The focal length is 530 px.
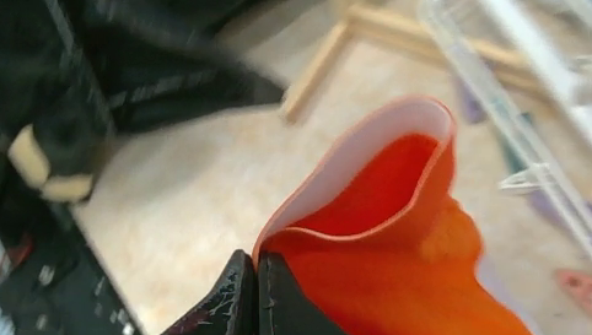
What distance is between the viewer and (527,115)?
52.9cm

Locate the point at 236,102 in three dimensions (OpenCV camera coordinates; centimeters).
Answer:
(-2.7, -2.9, 24.2)

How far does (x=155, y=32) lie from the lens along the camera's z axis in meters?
0.20

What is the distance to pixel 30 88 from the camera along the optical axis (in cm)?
50.3

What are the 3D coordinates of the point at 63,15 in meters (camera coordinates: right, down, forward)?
(-0.083, -0.054, 0.188)

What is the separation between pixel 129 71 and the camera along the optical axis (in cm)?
22.1

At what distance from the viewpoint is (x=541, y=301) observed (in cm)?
45.5

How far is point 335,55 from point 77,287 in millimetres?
378

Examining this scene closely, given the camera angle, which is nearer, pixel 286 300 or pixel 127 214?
pixel 286 300

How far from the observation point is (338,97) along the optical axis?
22.97 inches

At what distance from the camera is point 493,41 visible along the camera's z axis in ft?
1.88

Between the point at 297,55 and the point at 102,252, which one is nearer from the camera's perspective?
the point at 102,252

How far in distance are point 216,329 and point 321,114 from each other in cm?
50.0

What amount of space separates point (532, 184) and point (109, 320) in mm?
431

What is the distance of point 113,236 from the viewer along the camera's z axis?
57.3 centimetres

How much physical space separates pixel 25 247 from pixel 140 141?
0.570 feet

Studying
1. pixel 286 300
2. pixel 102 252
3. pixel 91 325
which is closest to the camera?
pixel 286 300

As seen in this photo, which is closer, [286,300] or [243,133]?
[286,300]

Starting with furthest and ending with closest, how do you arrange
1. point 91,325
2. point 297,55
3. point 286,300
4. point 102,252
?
point 297,55 > point 102,252 > point 91,325 > point 286,300

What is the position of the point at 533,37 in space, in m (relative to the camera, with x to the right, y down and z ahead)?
(0.219, -0.120, 0.501)

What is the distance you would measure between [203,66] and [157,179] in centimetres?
38.7

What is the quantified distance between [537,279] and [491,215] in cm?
6.8

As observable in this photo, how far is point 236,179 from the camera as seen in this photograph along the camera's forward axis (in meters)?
0.57
